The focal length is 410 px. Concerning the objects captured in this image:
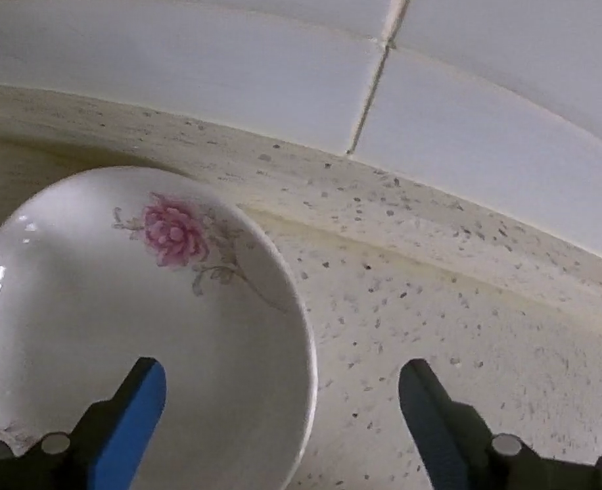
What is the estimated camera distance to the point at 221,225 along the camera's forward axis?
12.6cm

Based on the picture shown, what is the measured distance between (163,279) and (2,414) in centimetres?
8.6

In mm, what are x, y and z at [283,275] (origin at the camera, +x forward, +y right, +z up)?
(124, -5, -9)

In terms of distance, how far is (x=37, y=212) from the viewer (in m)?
0.12

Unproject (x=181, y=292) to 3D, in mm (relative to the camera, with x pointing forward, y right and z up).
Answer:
(128, -39, -15)

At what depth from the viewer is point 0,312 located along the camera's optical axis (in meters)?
0.12

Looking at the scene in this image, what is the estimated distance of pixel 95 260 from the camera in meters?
0.13

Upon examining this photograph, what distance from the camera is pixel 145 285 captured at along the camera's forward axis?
128 millimetres

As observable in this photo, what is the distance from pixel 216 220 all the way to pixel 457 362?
0.09 m

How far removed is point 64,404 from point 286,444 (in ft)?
0.26

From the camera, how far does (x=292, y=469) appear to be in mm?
109

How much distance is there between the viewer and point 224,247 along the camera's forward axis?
0.13 meters

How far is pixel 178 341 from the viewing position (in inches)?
4.93

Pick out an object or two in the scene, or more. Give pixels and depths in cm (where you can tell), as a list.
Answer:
- tiled wall (539,13)
- flowered plate (119,336): 12.6 cm
- speckled tabletop (407,310): 13.1 cm

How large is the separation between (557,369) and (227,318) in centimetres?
12.3
